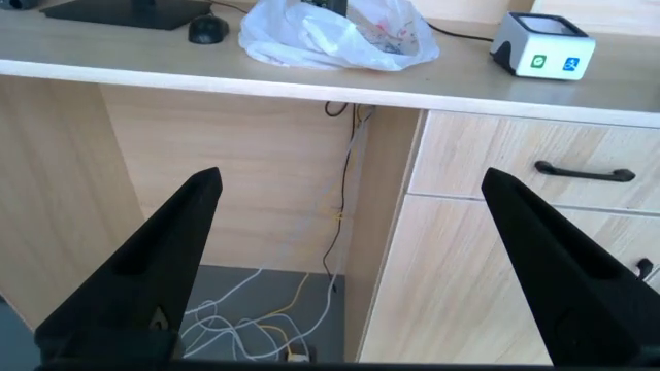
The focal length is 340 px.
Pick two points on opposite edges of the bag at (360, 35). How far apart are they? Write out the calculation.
True size ≈ 27.9 cm
Endpoints: (239, 35), (432, 35)
Apparent size = 432 - 239 = 193 px
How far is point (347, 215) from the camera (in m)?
1.085
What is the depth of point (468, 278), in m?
0.578
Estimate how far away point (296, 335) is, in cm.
109.3
